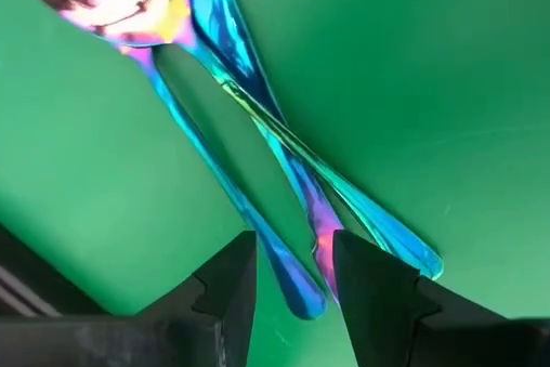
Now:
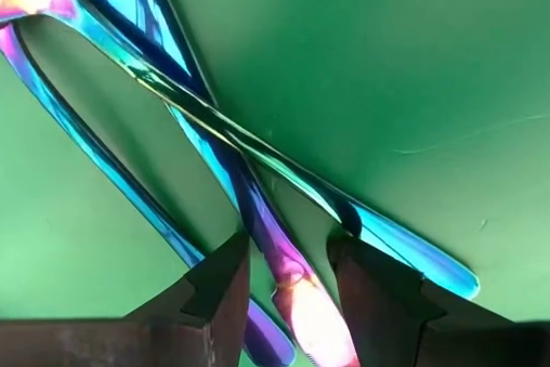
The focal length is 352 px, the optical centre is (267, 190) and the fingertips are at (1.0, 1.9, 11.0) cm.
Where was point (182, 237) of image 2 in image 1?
[253, 210]
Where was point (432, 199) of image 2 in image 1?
[410, 188]
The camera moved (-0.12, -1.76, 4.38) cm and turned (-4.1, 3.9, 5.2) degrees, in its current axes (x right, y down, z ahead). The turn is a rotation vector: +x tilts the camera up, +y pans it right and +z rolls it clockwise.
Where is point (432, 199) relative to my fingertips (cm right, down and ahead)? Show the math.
In image 1: (410, 188)
Lens distortion: small
Without the rotation = (410, 188) rotated by (4.1, -3.9, -5.2) degrees = (381, 152)
Disparity in x = 381 - 432 = -51 px
Pixels from centre = 381 - 267 = 114 px
Depth = (focal length × move right - pixels from centre × move ahead) / disparity = (352 × (-0.12) - 114 × 4.38) / (-51) = (-42.24 - 499.32) / (-51) = -541.56 / (-51) = 10.6 cm
Right of the camera = (x - centre x) × depth / focal length = (432 - 267) × 10.6 / 352 = 5.0 cm
Down from the camera = (y - centre y) × depth / focal length = (199 - 190) × 10.6 / 352 = 0.3 cm
Offset = (right, down, depth) - fingertips = (5.0, 0.3, 10.6) - (1.0, 1.9, 11.0) = (4.0, -1.6, -0.4) cm
Would the fingertips close on that exact spot? maybe
